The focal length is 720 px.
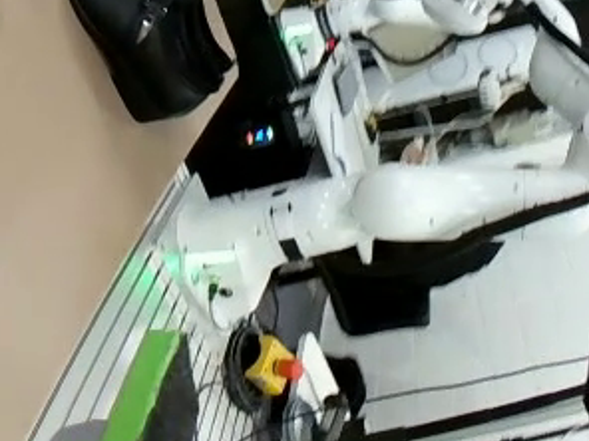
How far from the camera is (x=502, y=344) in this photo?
3.288 meters

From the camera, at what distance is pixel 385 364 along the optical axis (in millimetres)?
3518

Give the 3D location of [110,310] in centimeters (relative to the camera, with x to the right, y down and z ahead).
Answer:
(-23.5, 11.7, 89.8)

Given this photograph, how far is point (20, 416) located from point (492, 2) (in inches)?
39.74

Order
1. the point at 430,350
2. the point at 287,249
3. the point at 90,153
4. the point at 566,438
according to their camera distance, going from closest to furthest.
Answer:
the point at 90,153 → the point at 287,249 → the point at 566,438 → the point at 430,350

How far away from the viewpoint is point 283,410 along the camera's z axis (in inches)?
49.87

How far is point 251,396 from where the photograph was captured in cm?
121.8

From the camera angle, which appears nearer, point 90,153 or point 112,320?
point 90,153

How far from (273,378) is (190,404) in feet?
3.603

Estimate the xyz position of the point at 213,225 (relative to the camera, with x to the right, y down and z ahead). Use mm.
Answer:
(-124, 9, 1106)

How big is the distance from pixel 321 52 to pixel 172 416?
218.1cm

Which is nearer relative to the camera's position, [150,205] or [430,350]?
[150,205]

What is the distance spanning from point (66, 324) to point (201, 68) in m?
0.344

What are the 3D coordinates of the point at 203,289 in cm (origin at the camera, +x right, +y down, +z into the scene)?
(-14.1, 10.7, 110.8)

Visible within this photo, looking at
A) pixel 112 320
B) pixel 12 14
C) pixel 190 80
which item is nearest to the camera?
pixel 12 14

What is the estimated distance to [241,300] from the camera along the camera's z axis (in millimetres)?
1155

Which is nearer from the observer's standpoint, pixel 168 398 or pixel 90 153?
pixel 168 398

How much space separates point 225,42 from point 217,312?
17.11 inches

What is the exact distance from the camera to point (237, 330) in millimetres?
1219

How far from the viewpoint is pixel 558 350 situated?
311.5 cm

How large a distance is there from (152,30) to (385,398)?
109.43 inches

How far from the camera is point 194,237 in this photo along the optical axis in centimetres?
110.5

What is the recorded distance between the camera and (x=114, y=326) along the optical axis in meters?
0.902
